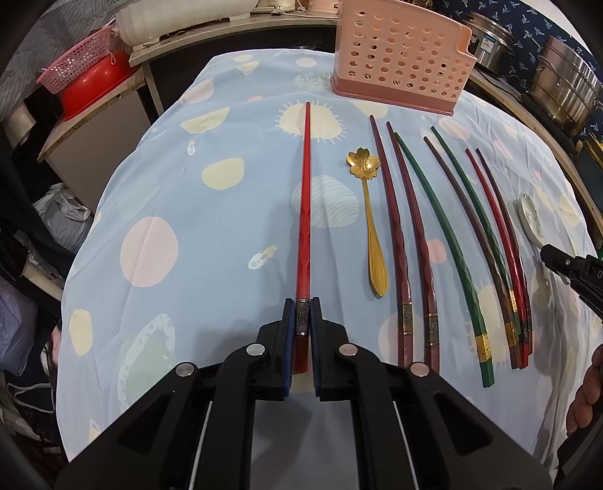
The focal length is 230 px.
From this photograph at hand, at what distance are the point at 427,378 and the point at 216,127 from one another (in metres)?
0.240

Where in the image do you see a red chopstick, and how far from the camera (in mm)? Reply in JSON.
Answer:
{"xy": [304, 211], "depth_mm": 153}

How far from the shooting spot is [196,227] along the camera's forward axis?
0.145 meters

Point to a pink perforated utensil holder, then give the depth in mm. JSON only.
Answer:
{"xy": [400, 57], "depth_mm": 187}

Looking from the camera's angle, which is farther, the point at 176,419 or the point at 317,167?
the point at 317,167

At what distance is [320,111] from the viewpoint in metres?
0.213

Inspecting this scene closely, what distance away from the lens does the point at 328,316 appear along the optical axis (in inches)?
4.92

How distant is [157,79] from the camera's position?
14.76 inches

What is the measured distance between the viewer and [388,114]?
8.87 inches

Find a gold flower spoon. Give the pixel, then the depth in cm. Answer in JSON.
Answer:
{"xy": [371, 222], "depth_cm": 15.6}

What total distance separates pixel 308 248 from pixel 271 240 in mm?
24

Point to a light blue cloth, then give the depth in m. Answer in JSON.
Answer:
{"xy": [189, 189], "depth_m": 0.159}

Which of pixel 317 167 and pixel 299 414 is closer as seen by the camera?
pixel 299 414

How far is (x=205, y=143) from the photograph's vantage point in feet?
0.598

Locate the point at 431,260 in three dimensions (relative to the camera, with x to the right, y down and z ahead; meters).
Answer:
(0.091, 0.011, 0.145)

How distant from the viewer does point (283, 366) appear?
0.225 feet

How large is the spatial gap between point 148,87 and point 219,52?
0.664 ft

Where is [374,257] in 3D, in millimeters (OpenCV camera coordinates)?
(46, 8, 143)

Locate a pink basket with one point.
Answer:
(73, 65)

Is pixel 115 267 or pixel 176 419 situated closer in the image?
pixel 176 419

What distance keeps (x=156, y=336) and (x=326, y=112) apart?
244mm

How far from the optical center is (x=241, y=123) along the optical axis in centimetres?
19.6
